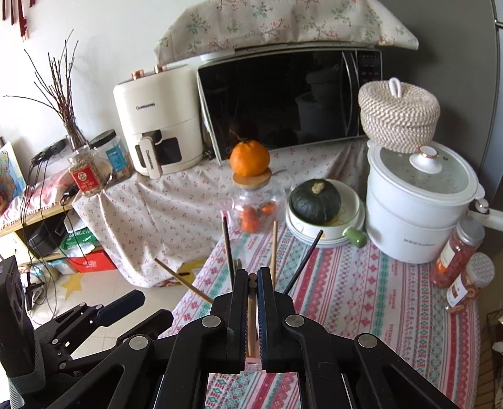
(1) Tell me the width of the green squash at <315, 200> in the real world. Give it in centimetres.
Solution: around 9.8 cm
